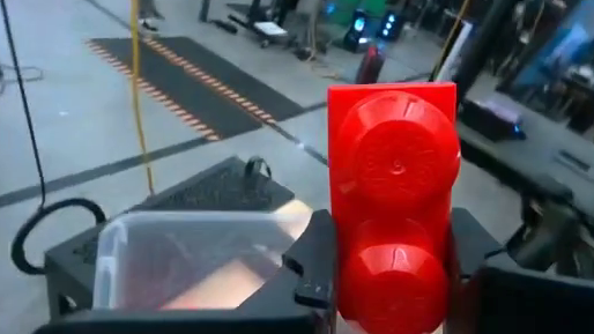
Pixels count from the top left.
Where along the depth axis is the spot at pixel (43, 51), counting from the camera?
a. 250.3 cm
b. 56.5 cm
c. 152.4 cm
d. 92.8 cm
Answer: a. 250.3 cm
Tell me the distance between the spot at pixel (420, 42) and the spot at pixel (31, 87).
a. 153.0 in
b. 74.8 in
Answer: a. 153.0 in
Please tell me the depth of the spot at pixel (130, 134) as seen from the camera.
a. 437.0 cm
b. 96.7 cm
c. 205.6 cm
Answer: c. 205.6 cm
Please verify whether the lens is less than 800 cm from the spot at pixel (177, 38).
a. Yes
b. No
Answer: a. Yes
